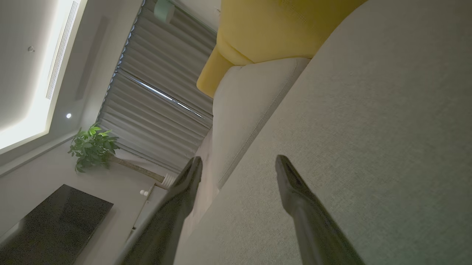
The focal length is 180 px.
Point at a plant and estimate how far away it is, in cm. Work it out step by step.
Location: (92, 147)
Edges: (79, 172), (103, 130)
Span in the image = sqrt((103 - 79)**2 + (172 - 130)**2) = 48 px
Real span ~ 77.1 cm
Distance = focal length * real span / span in the image = 180 * 77.1 / 48 = 289.1 cm
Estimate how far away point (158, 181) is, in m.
3.396
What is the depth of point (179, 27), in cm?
309.9
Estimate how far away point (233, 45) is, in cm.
136.3
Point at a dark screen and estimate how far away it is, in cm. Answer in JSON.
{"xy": [55, 224], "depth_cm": 200.1}
